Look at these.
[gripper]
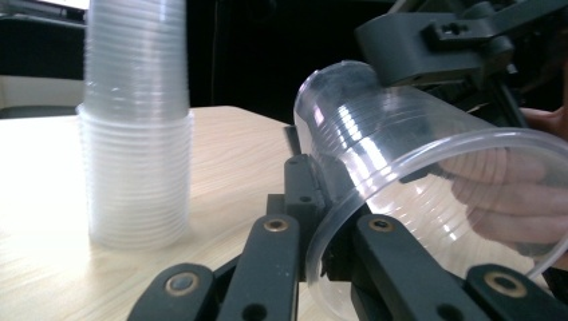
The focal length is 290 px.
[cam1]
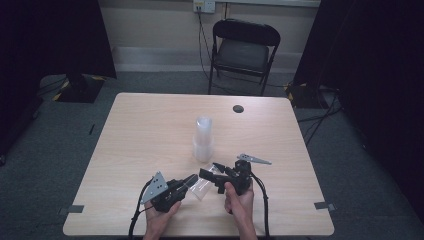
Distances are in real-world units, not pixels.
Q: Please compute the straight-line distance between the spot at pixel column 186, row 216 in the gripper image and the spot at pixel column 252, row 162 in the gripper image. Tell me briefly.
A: About 6.7 inches.
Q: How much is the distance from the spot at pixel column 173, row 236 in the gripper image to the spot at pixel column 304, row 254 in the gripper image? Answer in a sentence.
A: I'd say 6.6 inches.
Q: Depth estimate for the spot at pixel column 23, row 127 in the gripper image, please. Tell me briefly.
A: Somewhere near 14.7 inches.
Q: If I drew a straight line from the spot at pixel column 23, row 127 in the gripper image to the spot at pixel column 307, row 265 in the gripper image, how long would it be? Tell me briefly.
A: Estimated: 18.0 inches.
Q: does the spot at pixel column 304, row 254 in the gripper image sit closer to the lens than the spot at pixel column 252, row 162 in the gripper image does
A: yes
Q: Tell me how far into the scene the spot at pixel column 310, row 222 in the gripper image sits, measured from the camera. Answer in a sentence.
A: The camera is 3.1 inches from the spot at pixel column 310, row 222 in the gripper image.
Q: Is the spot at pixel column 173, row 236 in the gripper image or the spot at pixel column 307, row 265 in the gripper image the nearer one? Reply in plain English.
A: Closer: the spot at pixel column 307, row 265 in the gripper image
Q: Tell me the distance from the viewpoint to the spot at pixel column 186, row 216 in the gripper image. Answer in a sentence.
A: It's about 9.1 inches away.
